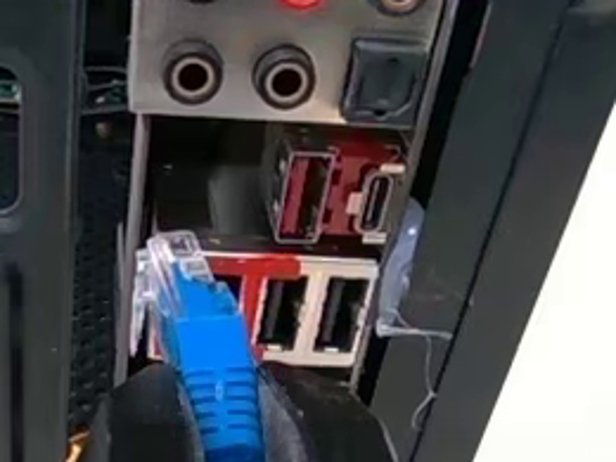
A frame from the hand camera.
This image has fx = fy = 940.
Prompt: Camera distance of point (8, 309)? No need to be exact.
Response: 130 millimetres.

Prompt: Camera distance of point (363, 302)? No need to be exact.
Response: 152 millimetres.

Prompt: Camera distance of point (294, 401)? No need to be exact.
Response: 83 millimetres.

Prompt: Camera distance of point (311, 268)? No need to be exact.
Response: 148 millimetres.

